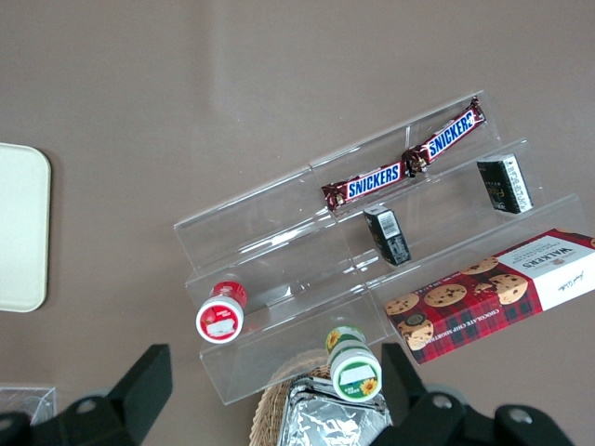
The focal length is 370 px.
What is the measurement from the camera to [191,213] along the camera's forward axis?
1.873 ft

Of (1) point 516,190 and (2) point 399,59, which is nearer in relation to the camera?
(1) point 516,190

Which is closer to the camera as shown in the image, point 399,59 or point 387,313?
point 387,313

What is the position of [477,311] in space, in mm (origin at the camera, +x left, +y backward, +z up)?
(-173, -368, -91)

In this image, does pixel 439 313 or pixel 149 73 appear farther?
pixel 149 73

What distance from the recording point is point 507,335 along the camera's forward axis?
0.627 m

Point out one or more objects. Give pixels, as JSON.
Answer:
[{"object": "clear stepped stand", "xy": [372, 280]}]

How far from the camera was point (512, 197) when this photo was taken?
46.2 cm

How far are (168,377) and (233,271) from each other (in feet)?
1.465

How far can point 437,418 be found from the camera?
0.094 metres

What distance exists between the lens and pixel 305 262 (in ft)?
1.948

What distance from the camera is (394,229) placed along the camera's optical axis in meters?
0.449

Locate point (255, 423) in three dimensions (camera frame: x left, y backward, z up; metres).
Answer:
(0.070, -0.539, -0.296)

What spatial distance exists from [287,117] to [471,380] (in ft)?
1.767

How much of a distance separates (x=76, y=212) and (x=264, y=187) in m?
0.287

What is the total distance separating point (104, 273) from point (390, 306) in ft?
1.435

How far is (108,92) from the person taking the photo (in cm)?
54.5

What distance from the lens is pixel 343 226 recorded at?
59.3 centimetres
